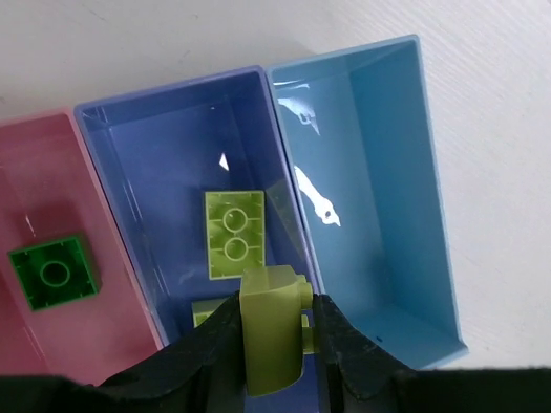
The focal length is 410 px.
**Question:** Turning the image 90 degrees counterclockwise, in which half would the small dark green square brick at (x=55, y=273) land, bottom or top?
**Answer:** bottom

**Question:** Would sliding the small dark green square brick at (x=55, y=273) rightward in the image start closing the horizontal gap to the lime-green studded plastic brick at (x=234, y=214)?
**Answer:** yes

